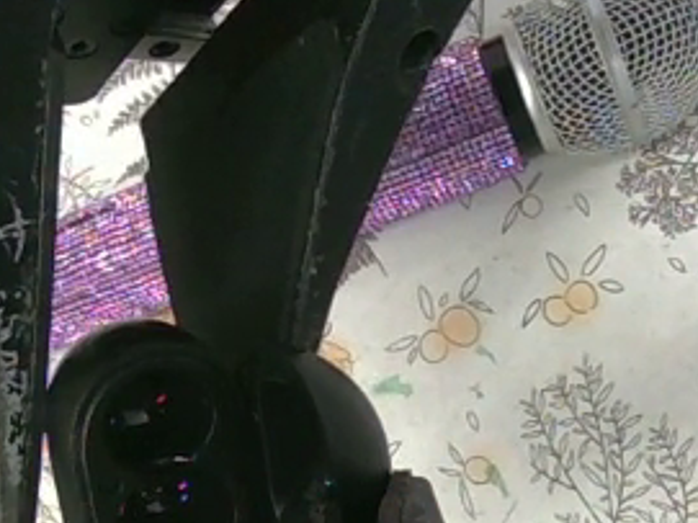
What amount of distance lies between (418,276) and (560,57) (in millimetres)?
81

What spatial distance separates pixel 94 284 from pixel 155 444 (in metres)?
0.196

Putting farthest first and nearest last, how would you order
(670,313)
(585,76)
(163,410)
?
(670,313)
(585,76)
(163,410)

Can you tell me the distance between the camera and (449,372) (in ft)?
1.086

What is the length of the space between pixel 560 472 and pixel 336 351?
0.254ft

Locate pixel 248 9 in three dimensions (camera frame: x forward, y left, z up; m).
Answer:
(0.175, 0.015, 0.038)

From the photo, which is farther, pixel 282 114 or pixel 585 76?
pixel 585 76

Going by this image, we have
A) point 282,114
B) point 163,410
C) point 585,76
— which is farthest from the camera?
point 585,76

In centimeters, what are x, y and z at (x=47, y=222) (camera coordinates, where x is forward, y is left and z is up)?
(14.3, 3.8, 0.5)

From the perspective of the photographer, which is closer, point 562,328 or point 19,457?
point 19,457

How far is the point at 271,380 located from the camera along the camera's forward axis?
0.147 metres

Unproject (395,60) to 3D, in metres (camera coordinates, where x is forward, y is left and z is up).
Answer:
(0.164, -0.007, 0.029)

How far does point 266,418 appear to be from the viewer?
14.7cm

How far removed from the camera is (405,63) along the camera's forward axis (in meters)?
0.167

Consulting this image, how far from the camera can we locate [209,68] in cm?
18.2

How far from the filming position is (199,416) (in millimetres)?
145

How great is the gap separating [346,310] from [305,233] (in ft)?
0.588

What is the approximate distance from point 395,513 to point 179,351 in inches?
1.49

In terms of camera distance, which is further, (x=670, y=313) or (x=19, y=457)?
(x=670, y=313)

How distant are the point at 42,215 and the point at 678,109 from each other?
0.672ft

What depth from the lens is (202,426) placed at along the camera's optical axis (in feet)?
0.475

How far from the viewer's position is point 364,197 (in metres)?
0.173

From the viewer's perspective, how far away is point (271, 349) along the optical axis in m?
0.151
